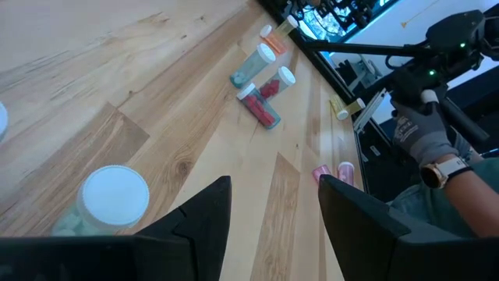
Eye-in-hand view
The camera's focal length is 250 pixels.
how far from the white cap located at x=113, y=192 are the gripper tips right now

around 2.6 in

